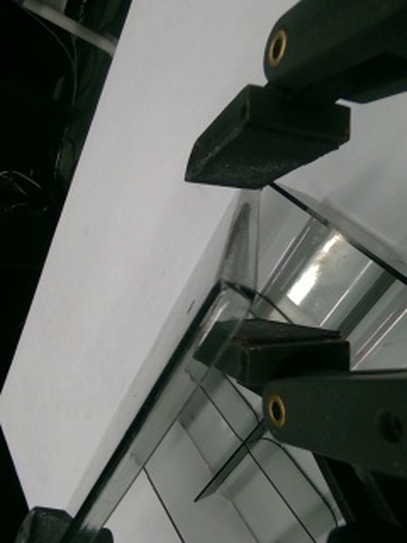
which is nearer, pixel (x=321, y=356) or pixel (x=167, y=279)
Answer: Pixel (x=321, y=356).
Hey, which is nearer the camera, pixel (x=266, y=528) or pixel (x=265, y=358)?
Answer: Pixel (x=265, y=358).
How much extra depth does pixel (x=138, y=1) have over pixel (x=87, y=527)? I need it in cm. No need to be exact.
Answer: 18 centimetres.
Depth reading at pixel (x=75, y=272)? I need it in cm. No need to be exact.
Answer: 38 centimetres.
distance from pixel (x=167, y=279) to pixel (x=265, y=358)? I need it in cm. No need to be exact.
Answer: 21 centimetres.
